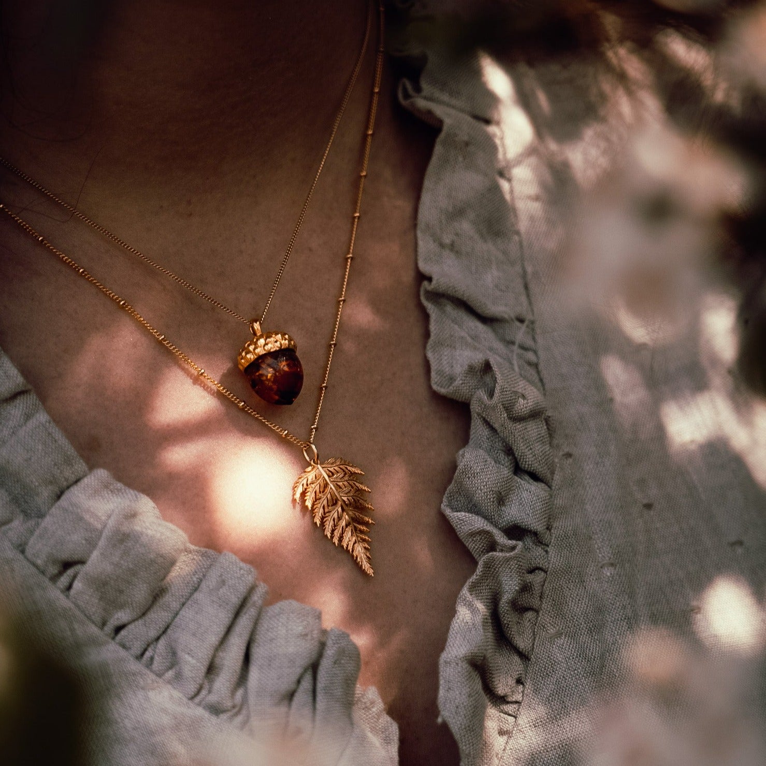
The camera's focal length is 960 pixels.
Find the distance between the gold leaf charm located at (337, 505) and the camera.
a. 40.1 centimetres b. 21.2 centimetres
b.
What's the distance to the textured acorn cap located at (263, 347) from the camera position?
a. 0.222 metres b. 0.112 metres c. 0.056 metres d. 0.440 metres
a.
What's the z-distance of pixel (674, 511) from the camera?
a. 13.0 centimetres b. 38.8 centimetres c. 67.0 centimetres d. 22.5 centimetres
d.
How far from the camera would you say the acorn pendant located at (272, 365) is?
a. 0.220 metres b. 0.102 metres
a.
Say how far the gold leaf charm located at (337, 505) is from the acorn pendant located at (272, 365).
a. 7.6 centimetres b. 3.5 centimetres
b.
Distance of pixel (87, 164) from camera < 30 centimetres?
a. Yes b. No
a.
